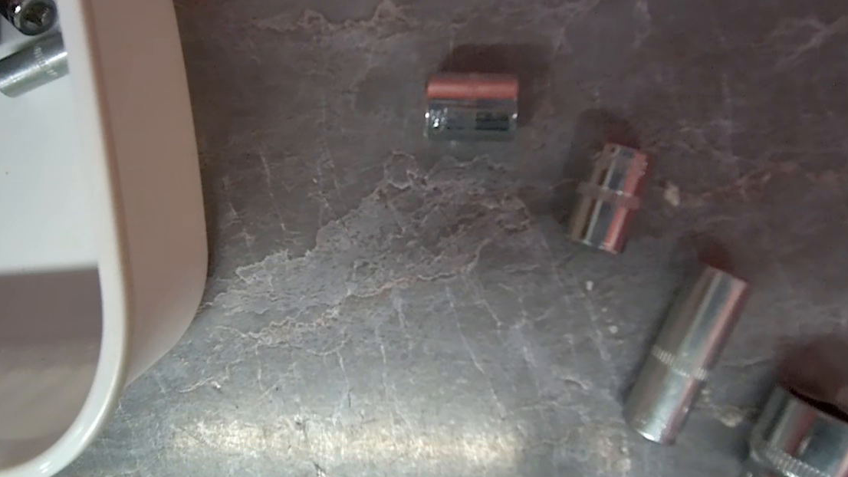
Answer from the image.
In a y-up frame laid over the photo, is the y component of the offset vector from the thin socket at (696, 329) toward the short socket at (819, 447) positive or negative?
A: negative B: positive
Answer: A
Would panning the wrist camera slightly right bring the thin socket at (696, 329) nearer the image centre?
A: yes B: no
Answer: A
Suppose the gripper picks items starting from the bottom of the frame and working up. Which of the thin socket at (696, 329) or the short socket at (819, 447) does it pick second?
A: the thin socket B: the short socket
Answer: A
